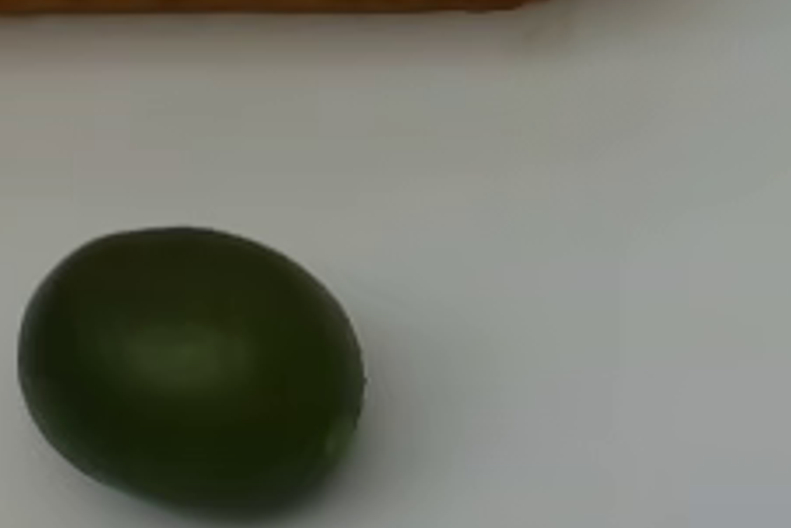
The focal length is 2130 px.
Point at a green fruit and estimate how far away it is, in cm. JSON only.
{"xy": [187, 361], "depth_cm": 42.7}
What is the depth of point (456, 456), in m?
0.47
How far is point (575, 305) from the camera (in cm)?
49.8
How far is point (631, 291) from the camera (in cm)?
50.1
